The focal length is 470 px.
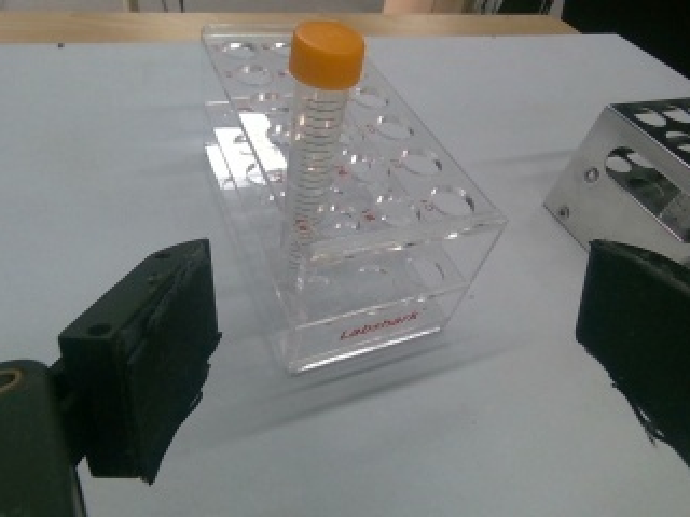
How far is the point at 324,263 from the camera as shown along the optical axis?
14.4cm

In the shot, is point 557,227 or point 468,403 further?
point 557,227

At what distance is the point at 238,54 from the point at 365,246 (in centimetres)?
12.8

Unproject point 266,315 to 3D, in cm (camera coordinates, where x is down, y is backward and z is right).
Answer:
(2.5, -20.8, -3.5)

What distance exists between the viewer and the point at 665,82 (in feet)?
1.590

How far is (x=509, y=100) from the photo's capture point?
0.392 meters

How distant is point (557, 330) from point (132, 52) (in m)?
0.339

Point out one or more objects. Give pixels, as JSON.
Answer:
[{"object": "transparent rack", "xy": [367, 268]}]

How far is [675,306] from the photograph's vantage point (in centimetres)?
7.6

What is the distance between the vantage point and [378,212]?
0.528 ft

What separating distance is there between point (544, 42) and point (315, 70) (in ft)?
1.549

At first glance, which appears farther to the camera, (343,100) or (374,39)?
(374,39)

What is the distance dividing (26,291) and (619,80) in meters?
0.530

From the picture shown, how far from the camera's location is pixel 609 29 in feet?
3.986

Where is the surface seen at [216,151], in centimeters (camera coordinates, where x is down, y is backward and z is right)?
(-6.4, -27.8, -7.6)

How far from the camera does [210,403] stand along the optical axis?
176mm

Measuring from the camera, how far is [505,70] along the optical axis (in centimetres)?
43.3

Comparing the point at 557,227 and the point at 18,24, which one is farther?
the point at 18,24
